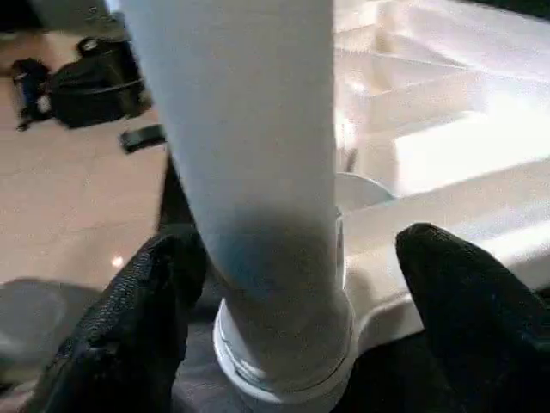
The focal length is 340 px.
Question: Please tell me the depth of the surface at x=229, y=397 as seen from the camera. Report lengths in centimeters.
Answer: about 15.2 cm

